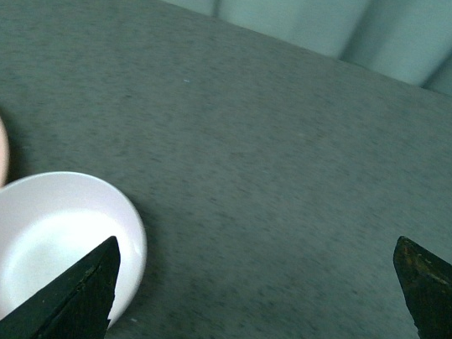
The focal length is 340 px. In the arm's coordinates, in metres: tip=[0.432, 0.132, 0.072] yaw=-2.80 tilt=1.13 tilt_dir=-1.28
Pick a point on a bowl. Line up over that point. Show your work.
Bowl: pixel (41, 222)
Where the gripper would land: (206, 335)
Gap right in the picture ≈ -0.128 m
Gap up in the picture ≈ 0.069 m
Picture right, in the arm's axes = (cos(yaw), sin(yaw)) = (cos(-2.80), sin(-2.80)) = (-0.942, -0.335)
Picture up, in the arm's axes = (-sin(yaw), cos(yaw)) = (0.335, -0.942)
Move = gap right * picture right + gap up * picture up = -0.128 * (-0.942, -0.335) + 0.069 * (0.335, -0.942) = (0.144, -0.022) m
Goal = tip + move = (0.432, 0.132) + (0.144, -0.022) = (0.576, 0.110) m
Length of the move = sqrt(0.144^2 + (-0.022)^2) = 0.146 m
Already lined up (within 0.02 m)? 0.146 >= 0.02, so no
